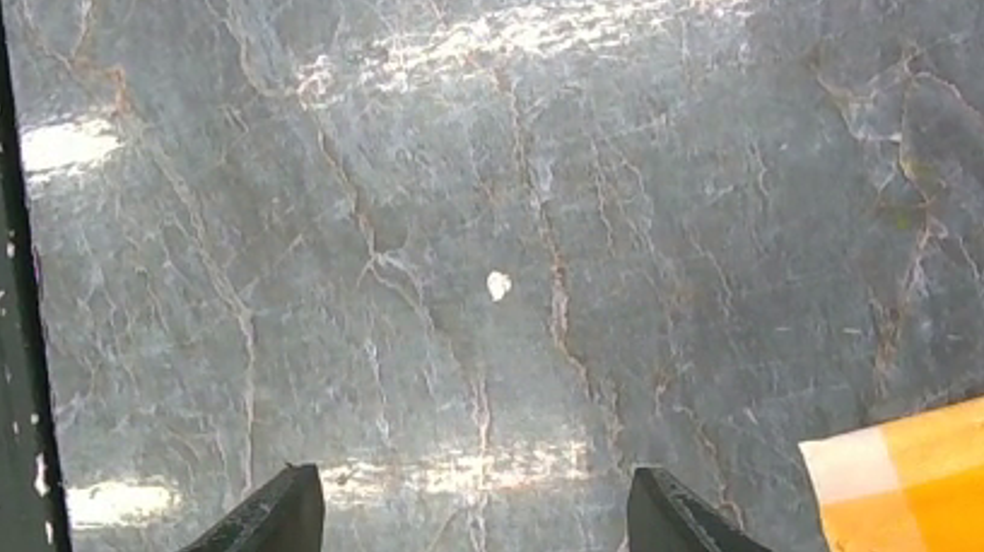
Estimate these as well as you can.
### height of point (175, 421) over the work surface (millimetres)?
0

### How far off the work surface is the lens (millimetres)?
238

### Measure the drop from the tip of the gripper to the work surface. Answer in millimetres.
98

